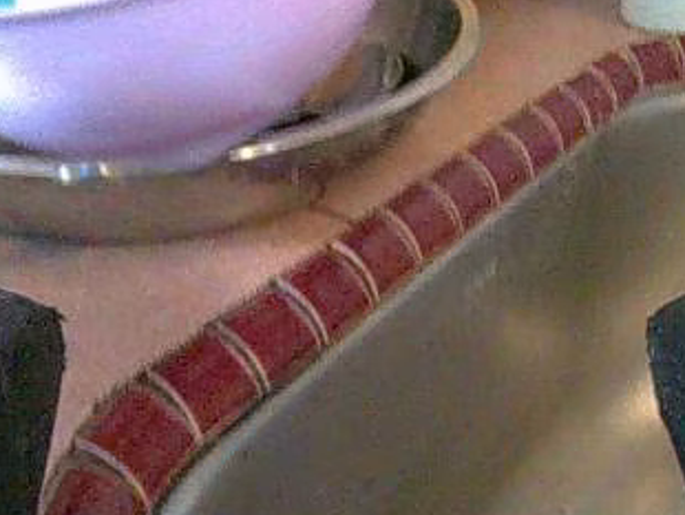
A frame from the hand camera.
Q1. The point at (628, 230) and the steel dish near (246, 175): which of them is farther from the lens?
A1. the point at (628, 230)

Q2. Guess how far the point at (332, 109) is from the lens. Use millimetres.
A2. 237 millimetres

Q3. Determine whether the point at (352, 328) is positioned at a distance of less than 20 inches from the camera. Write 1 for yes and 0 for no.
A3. 1

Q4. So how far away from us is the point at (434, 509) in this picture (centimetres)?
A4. 26 centimetres

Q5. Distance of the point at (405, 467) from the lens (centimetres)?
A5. 24 centimetres

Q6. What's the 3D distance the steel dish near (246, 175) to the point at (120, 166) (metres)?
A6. 0.03 metres

